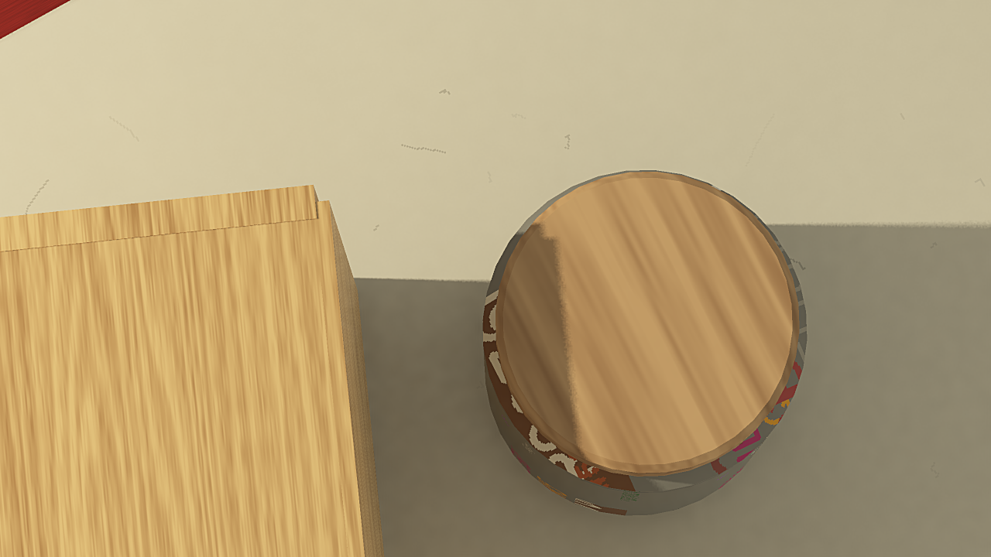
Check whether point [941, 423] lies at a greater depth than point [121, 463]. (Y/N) Y
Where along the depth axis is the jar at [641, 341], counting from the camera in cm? 93.3 centimeters
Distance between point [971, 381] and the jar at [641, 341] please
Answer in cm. 15.4 centimeters
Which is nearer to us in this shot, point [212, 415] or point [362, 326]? point [212, 415]
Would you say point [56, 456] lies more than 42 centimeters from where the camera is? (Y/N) Y
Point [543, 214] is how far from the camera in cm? 93.9 centimeters
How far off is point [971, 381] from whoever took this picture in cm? 104.7 centimeters
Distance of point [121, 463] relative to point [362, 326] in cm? 18.4 centimeters
